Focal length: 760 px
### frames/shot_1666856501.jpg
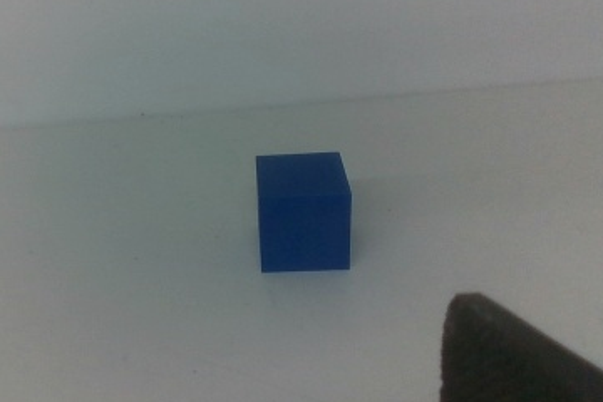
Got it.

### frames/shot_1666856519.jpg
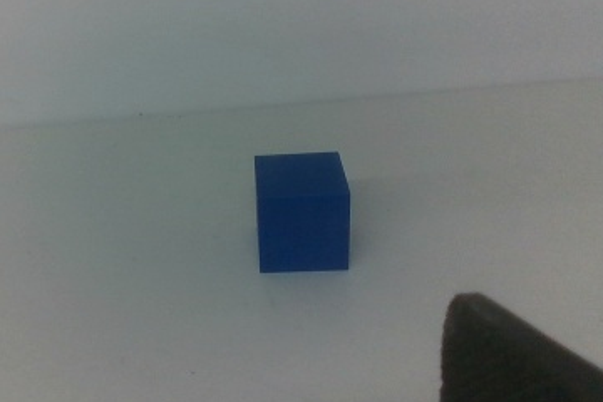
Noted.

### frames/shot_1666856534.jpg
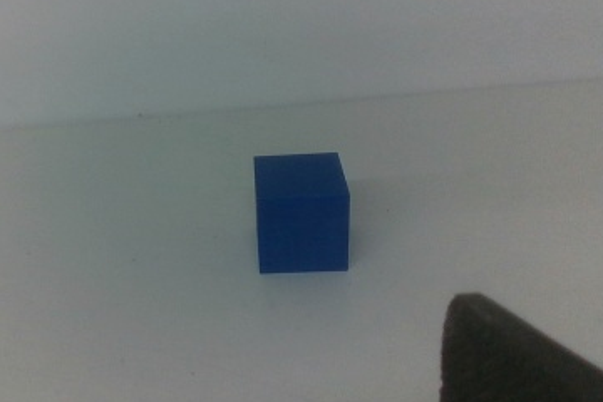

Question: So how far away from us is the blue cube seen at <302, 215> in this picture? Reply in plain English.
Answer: It's about 40.6 centimetres away.

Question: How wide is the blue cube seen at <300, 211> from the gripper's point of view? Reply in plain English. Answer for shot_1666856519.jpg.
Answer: Probably around 4.9 centimetres.

